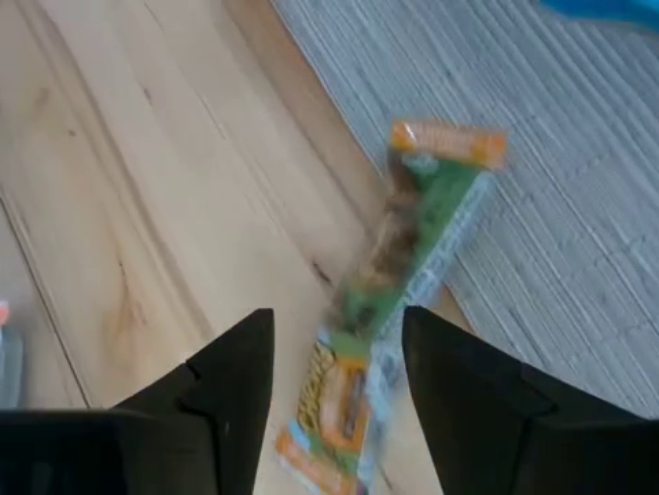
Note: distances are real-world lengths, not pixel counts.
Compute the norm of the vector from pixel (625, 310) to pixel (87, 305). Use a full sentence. The 3D distance between pixel (625, 310) and pixel (87, 305) comes to 0.221 m.
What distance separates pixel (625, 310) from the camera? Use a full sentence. Pixel (625, 310) lies at roughly 0.160 m from the camera.
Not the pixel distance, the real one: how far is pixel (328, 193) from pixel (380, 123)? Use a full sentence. distance from pixel (328, 193) to pixel (380, 123) is roughly 0.035 m
